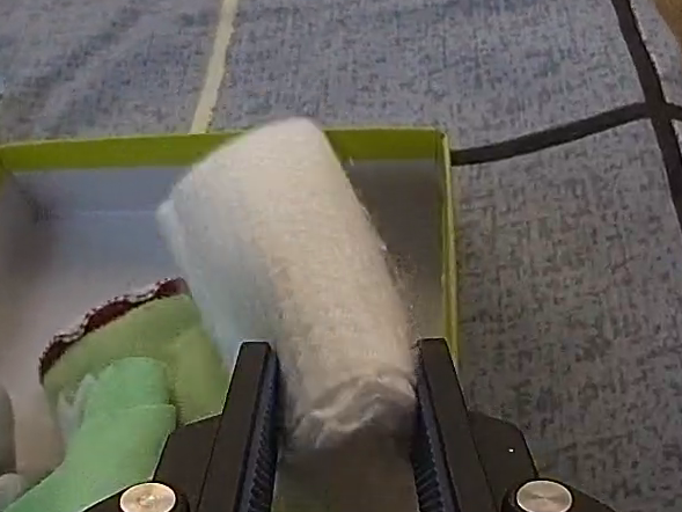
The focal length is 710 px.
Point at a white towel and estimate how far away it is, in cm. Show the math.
Position in the image: (272, 241)
Edge pixels: (214, 337), (386, 251)
Size in pixels = √((386 − 214)² + (337 − 251)²) = 192 px
Physical size ≈ 3.7 cm
Depth = focal length × physical size / size in pixels = 710 × 3.7 / 192 = 13.7 cm
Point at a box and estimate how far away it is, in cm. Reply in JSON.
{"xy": [53, 231], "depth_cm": 23.5}
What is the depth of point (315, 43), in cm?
28.2
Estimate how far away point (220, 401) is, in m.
0.143
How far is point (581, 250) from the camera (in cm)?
19.2
